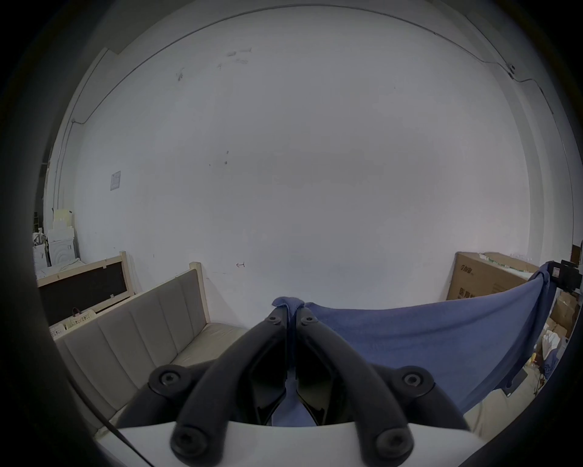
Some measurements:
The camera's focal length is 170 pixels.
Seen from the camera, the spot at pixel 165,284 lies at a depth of 633 millimetres.
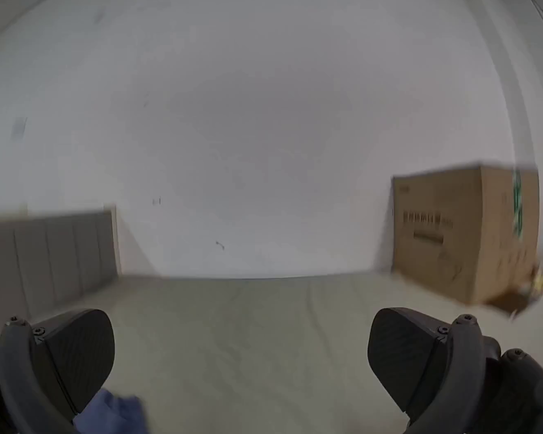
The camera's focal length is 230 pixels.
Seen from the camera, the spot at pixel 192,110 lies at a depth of 1074 millimetres.
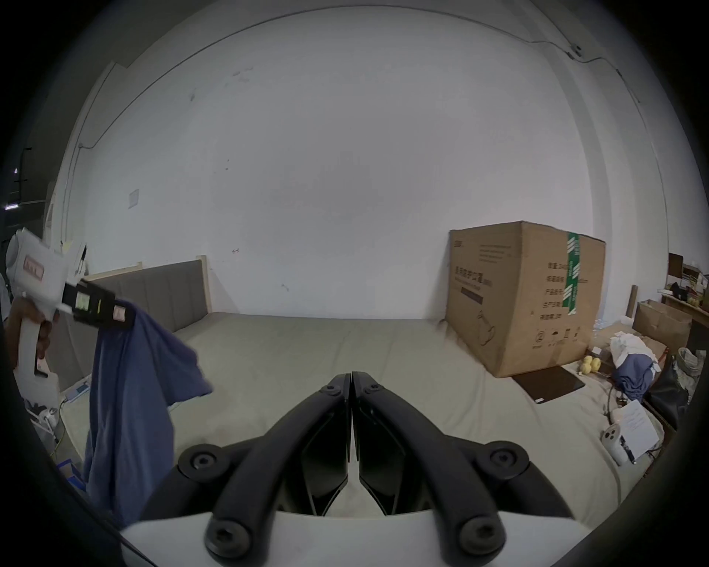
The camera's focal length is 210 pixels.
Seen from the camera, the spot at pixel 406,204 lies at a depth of 1043 millimetres.
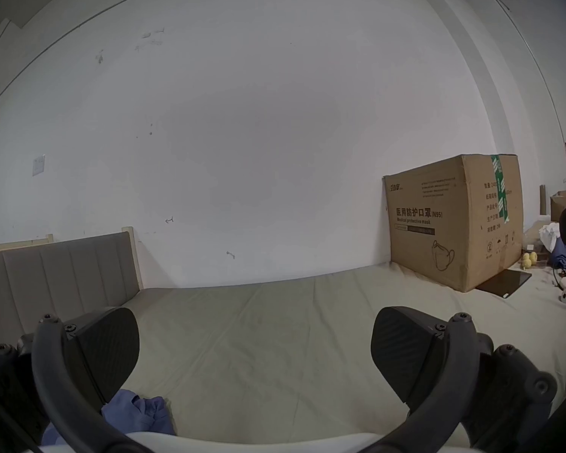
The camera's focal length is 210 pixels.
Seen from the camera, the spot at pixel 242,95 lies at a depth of 1062 millimetres.
